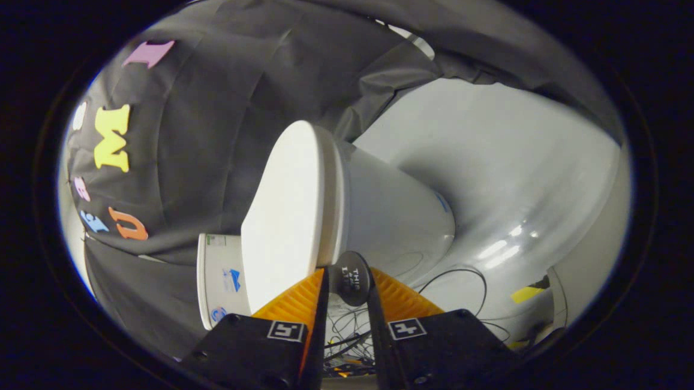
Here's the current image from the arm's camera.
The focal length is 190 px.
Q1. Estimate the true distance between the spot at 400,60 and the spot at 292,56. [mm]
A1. 452

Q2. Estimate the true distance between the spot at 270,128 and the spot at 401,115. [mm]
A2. 603

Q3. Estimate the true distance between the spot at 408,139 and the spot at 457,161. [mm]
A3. 232

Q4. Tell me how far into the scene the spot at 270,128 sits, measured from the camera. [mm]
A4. 830

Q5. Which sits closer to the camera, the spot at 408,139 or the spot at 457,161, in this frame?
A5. spot at 457,161

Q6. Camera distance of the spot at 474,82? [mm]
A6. 435

